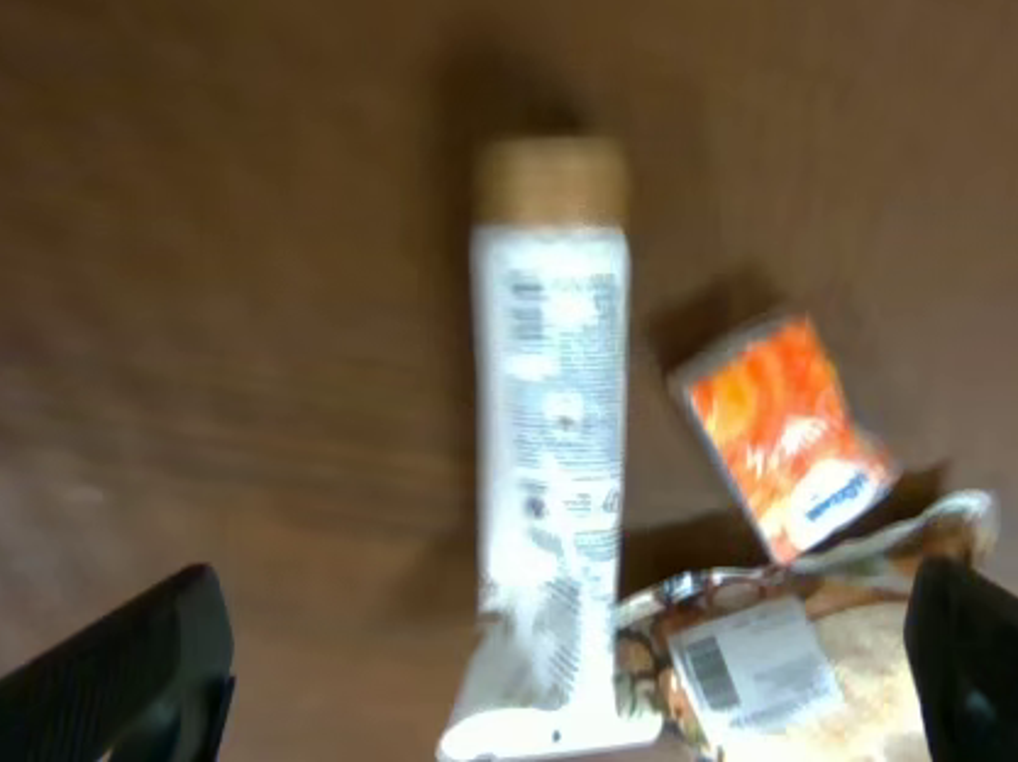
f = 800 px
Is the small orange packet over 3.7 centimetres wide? yes
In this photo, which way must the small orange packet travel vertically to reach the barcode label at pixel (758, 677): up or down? down
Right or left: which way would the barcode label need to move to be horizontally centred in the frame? left
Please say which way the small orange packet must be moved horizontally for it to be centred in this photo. left
